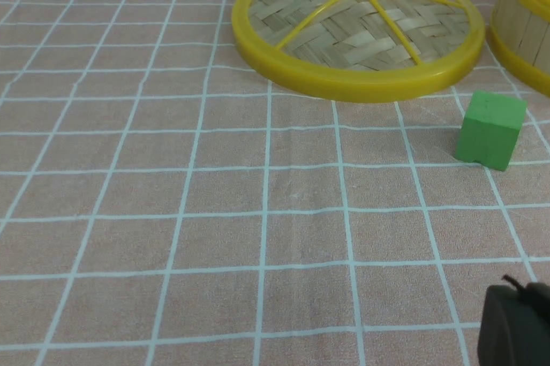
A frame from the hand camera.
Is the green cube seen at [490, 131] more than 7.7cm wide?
no
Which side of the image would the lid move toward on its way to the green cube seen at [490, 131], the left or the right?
right
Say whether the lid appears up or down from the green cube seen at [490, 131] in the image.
up
